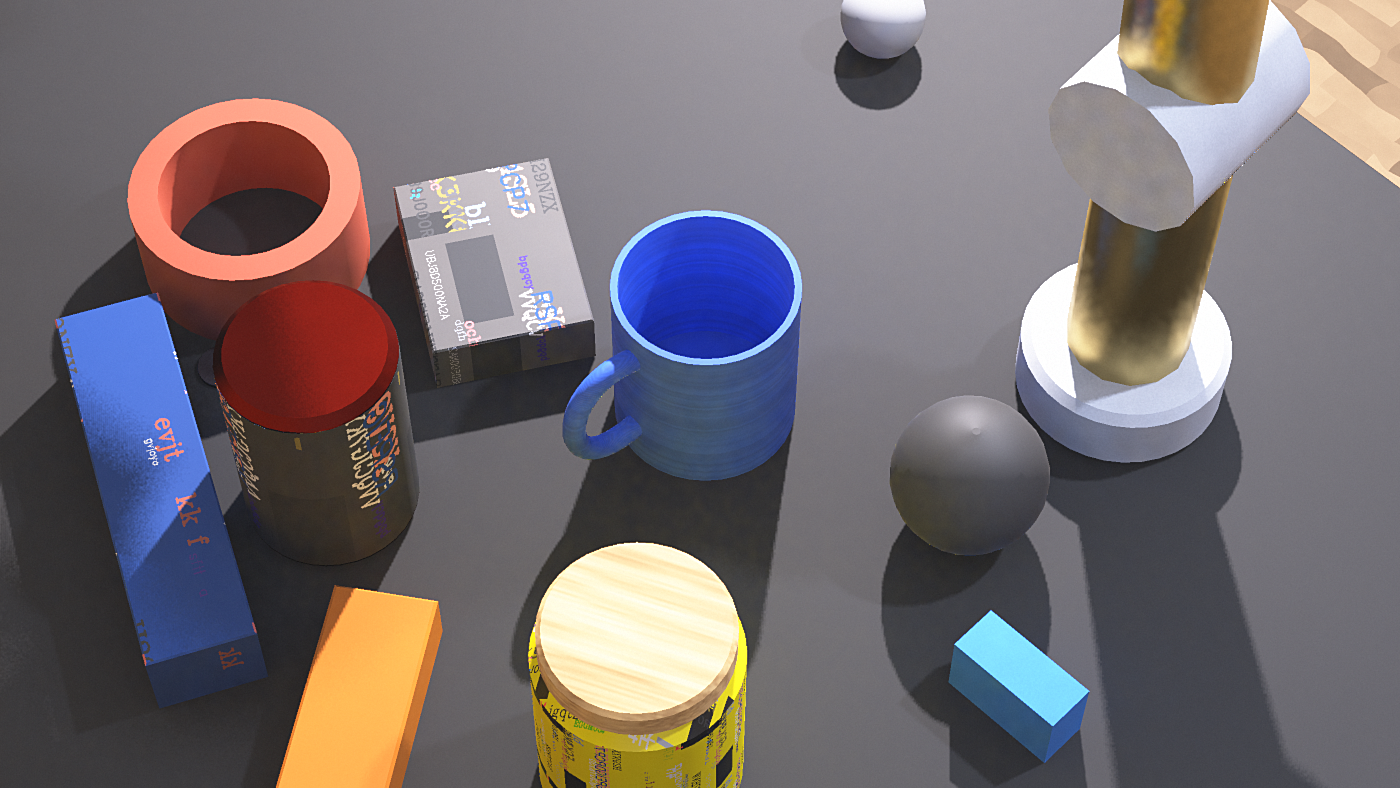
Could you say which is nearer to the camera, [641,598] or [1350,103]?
[641,598]

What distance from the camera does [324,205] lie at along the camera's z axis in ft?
4.219

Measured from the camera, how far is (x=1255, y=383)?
123.6 cm

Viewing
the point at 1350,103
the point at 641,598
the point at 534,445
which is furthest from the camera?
the point at 1350,103

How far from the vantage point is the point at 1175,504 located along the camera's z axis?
120.1cm

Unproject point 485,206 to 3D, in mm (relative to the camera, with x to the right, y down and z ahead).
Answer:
(-96, -84, 1256)

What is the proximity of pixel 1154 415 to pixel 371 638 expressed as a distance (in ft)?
1.121

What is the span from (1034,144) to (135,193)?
414mm

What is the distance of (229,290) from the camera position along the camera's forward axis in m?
1.213

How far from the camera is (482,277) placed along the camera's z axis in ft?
4.046

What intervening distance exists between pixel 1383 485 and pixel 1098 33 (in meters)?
0.278

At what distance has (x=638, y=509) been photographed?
1198mm

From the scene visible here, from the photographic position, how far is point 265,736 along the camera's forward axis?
113.7 centimetres

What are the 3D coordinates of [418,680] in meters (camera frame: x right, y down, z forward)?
(-0.113, 0.115, 1.125)

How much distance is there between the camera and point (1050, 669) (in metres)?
1.119

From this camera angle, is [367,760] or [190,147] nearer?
[367,760]

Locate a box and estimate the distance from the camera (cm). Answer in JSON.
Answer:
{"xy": [494, 272], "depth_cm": 123.5}

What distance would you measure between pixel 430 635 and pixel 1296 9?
1637 mm
